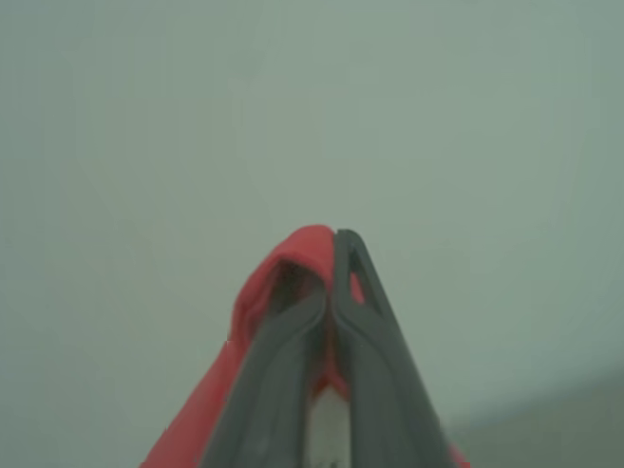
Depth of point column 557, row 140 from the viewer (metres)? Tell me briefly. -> 0.433 m.
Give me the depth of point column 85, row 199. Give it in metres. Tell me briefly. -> 0.372 m from the camera.
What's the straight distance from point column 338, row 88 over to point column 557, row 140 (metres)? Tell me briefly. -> 0.223 m
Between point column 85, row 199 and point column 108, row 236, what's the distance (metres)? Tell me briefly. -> Best guess: 0.034 m.
